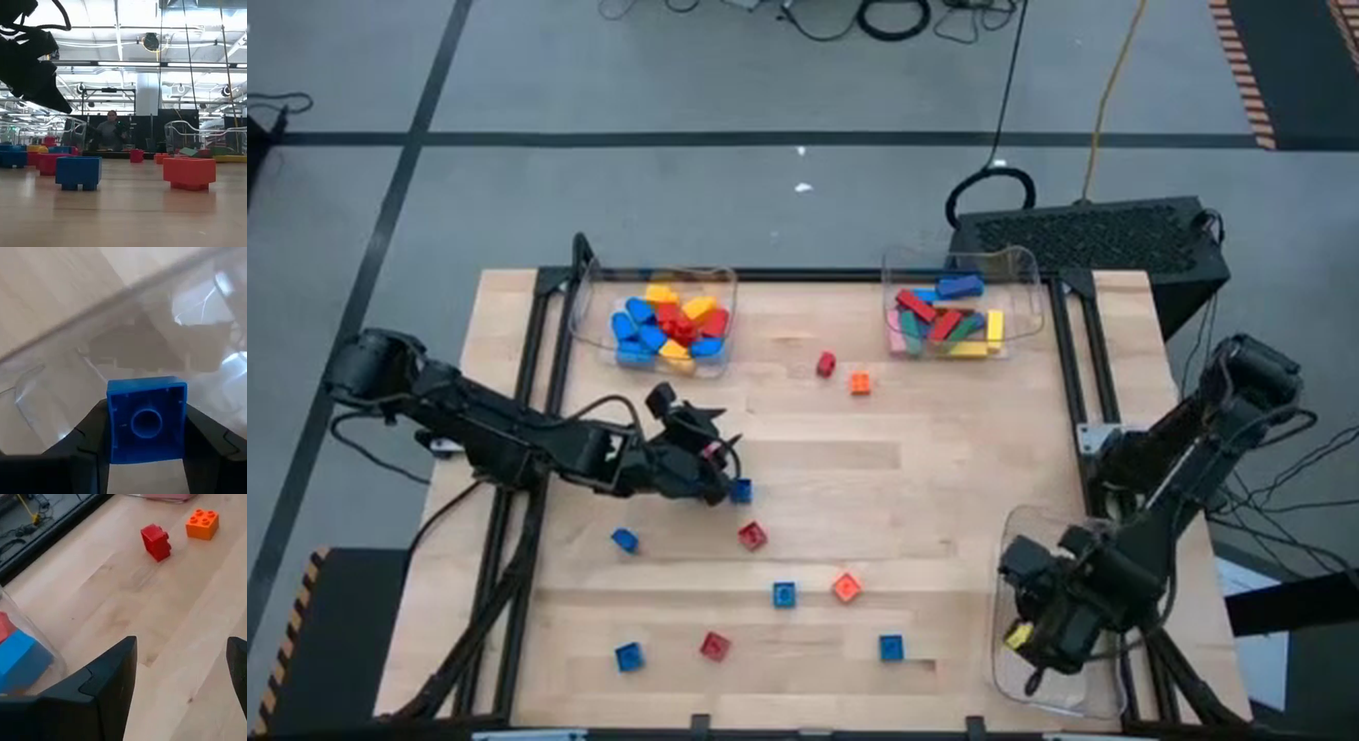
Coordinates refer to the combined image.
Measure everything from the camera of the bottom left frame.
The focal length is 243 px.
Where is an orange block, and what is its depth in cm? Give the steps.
Pixel: (203, 523)
Edge pixels: (185, 522), (217, 526)
Apparent size = sqrt((217 - 185)^2 + (526 - 522)^2) = 32 px
Physical size ≈ 4.1 cm
Distance from the camera = focal length * physical size / apparent size = 243 * 4.1 / 32 = 31.1 cm
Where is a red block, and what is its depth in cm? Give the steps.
Pixel: (156, 542)
Edge pixels: (150, 524), (163, 560)
Apparent size = sqrt((163 - 150)^2 + (560 - 524)^2) = 38 px
Physical size ≈ 4.6 cm
Distance from the camera = focal length * physical size / apparent size = 243 * 4.6 / 38 = 29.4 cm
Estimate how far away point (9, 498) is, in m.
2.64
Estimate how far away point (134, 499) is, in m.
0.41
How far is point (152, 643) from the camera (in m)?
0.23
